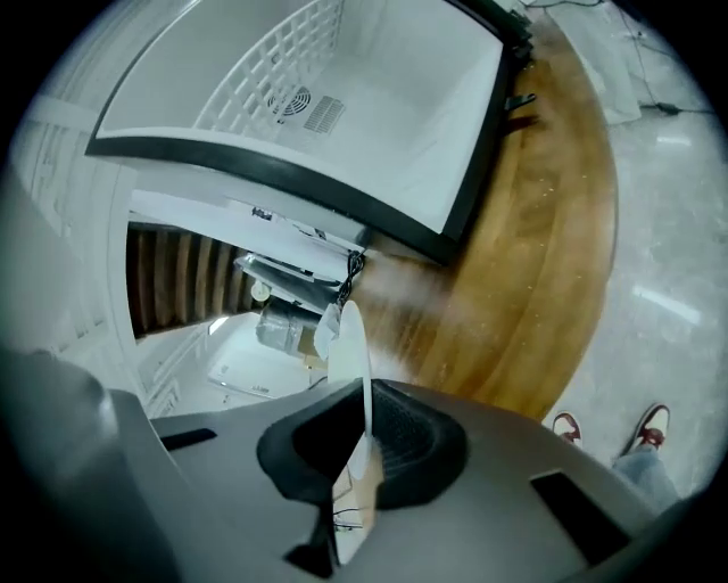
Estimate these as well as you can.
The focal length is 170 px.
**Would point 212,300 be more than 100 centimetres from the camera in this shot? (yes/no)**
yes

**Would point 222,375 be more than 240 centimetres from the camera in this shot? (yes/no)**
yes

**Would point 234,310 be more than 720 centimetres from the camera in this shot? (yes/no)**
no

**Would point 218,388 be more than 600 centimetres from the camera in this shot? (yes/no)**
no

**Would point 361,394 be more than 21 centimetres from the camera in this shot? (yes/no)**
no

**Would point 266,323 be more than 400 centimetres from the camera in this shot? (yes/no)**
no

